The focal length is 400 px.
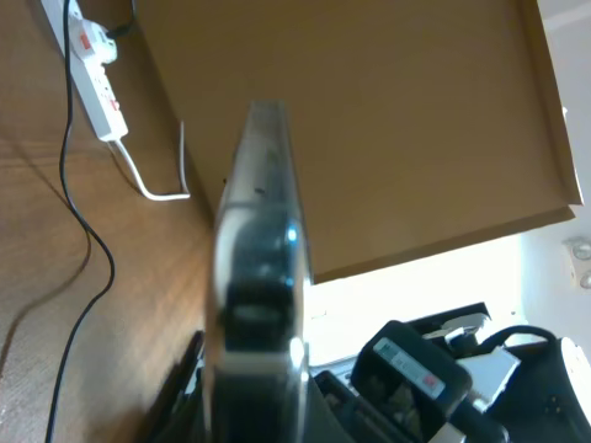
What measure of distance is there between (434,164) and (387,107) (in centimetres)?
16.3

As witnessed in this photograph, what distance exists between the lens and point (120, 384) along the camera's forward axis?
41.9cm

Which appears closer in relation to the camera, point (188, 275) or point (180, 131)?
point (188, 275)

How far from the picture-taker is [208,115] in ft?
3.01

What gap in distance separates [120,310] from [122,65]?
1.576ft

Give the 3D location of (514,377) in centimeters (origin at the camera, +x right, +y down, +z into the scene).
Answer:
(12.3, 8.8, 23.3)

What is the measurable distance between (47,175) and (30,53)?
161 mm

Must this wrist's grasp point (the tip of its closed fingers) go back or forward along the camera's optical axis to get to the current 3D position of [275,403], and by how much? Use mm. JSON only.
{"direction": "back", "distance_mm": 37}

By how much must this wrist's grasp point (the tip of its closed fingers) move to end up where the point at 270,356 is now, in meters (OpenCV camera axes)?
(0.005, -0.015, -0.038)

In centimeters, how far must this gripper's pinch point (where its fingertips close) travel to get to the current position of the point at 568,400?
19.5

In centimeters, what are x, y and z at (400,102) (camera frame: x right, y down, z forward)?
(22.6, -25.8, 88.6)

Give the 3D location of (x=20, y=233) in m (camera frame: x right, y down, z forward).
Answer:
(-0.252, 0.011, 0.346)

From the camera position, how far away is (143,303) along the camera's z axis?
0.52 meters

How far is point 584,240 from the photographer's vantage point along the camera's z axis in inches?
103.93

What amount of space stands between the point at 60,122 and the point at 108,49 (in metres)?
0.14

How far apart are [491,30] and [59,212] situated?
88.4 cm

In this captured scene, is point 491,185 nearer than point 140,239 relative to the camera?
No

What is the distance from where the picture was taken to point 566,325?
276.8 cm

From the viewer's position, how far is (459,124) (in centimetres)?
89.0

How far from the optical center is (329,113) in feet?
2.94

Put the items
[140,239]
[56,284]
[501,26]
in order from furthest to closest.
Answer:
[501,26] > [140,239] > [56,284]

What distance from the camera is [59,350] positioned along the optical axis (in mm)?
349

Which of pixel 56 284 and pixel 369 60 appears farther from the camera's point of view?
pixel 369 60

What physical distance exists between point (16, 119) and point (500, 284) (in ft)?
9.46

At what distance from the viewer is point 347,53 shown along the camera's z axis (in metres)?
0.87

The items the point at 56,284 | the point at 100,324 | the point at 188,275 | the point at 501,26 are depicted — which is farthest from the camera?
the point at 501,26

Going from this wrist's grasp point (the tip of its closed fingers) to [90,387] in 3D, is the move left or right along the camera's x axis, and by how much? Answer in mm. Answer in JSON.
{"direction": "left", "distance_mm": 192}
